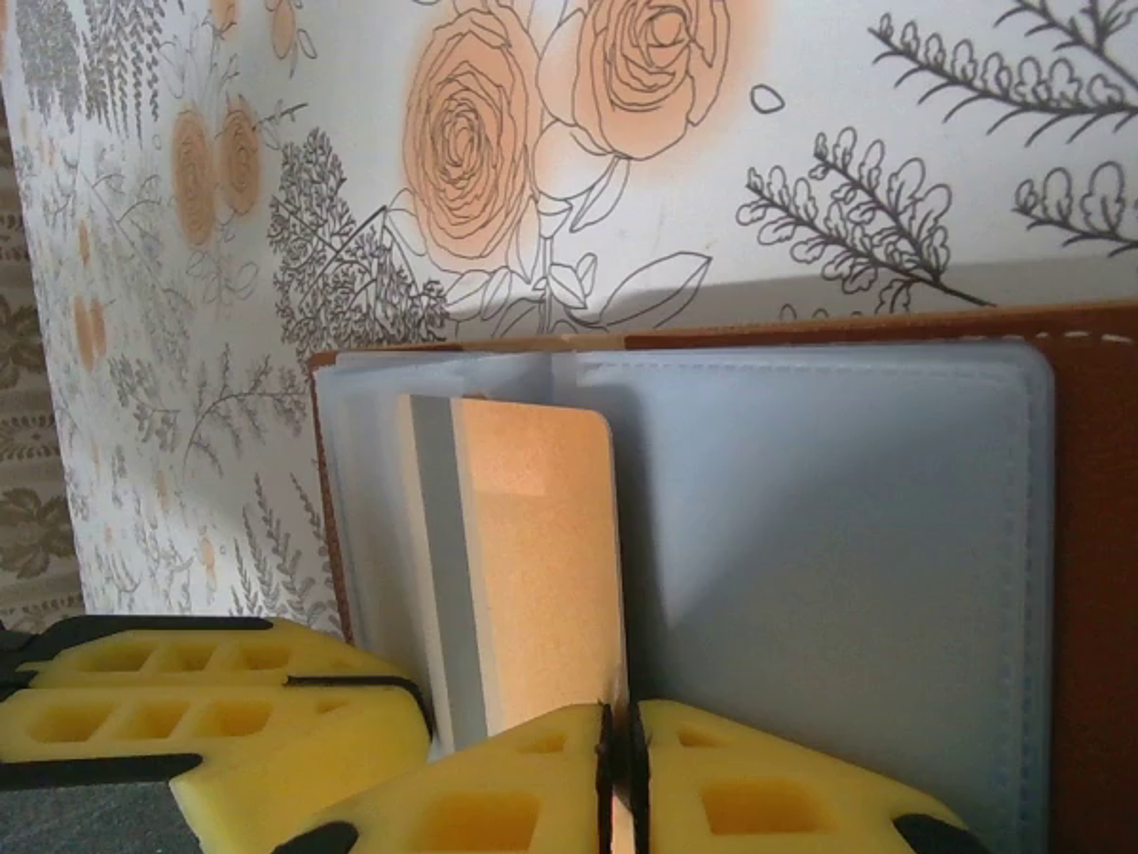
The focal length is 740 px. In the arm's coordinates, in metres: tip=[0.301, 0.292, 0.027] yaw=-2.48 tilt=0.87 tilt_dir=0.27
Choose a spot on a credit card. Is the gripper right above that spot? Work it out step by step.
Credit card: pixel (541, 553)
Spot straight below the gripper: (694, 701)
Error right in the image: about -0.013 m
Error up in the image: about 0.023 m
Image right, in the arm's axes = (cos(yaw), sin(yaw)) = (cos(-2.48), sin(-2.48)) = (-0.789, -0.614)
Image up, in the arm's axes = (-sin(yaw), cos(yaw)) = (0.614, -0.789)
Move = error right * image right + error up * image up = -0.013 * (-0.789, -0.614) + 0.023 * (0.614, -0.789) = (0.024, -0.010) m
Target = tip + move = (0.301, 0.292) + (0.024, -0.010) = (0.325, 0.282) m
Distance to move = sqrt(0.024^2 + (-0.010)^2) = 0.026 m
Lined up (within 0.02 m)? 0.026 >= 0.02, so no
